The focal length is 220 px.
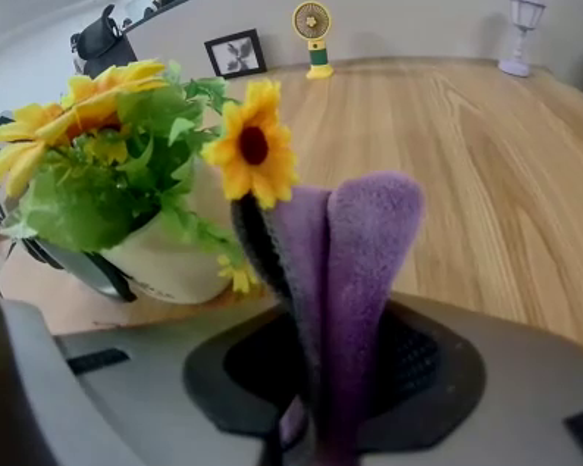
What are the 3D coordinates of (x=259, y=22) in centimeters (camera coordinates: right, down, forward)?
(-10.6, -49.1, 38.9)

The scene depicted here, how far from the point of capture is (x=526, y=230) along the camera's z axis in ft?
0.395

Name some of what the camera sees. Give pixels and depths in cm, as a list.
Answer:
- cloth (360,247): 7.5 cm
- small yellow fan (309,28): 30.7 cm

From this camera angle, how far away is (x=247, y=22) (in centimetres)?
39.5

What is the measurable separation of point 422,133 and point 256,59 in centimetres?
47.0

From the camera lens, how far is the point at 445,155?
184 millimetres

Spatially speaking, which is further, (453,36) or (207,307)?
(453,36)

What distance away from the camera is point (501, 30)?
8.62 inches

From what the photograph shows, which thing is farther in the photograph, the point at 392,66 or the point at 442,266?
the point at 392,66

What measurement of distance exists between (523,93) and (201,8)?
29.87 inches

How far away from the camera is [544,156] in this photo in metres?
0.139

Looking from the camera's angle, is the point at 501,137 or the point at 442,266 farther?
the point at 501,137

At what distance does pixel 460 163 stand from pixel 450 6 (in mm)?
442

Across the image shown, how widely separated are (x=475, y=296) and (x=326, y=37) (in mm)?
570

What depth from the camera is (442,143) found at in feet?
0.638

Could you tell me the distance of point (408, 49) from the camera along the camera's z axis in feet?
1.148

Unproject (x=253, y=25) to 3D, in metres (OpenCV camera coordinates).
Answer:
(-0.121, -0.490, 0.399)

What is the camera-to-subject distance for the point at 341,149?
0.756ft
